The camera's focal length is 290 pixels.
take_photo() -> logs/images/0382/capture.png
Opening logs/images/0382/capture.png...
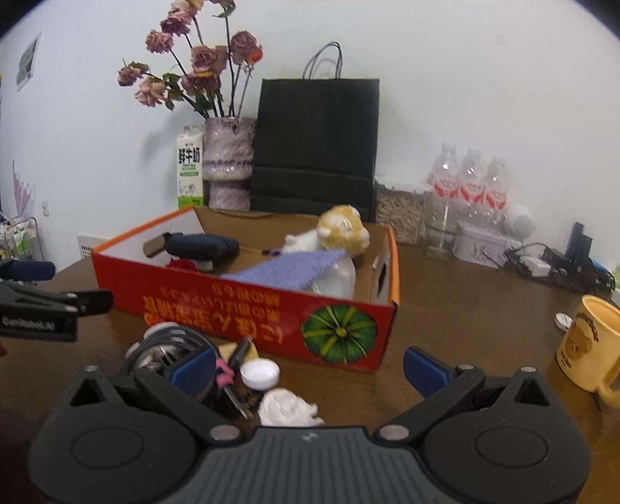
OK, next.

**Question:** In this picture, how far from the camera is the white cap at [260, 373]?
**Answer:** 21.7 centimetres

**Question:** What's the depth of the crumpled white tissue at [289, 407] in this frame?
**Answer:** 17.6 centimetres

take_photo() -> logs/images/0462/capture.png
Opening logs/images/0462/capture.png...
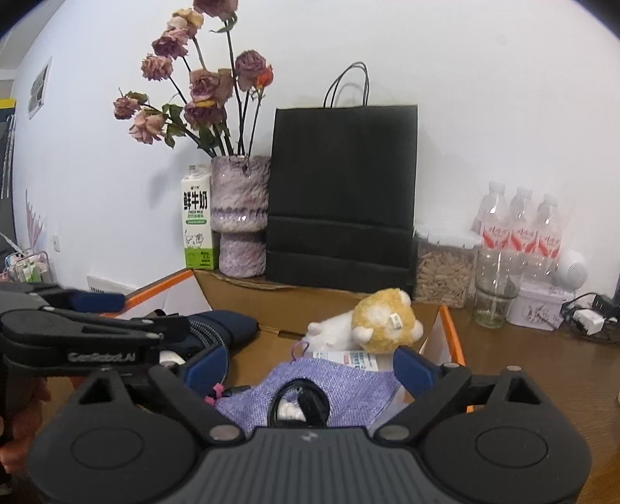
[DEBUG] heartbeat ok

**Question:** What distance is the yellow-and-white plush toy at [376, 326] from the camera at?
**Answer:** 22.1 centimetres

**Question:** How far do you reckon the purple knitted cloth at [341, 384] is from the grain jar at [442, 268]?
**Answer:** 32.9 centimetres

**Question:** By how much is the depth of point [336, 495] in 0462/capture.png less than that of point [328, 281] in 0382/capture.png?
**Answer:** 22.7 centimetres

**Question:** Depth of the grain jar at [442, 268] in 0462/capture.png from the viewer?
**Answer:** 43.6 centimetres

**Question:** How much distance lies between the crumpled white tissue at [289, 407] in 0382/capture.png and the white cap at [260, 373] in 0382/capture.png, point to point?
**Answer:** 4.9 centimetres

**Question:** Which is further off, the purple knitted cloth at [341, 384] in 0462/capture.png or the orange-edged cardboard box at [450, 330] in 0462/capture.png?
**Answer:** the orange-edged cardboard box

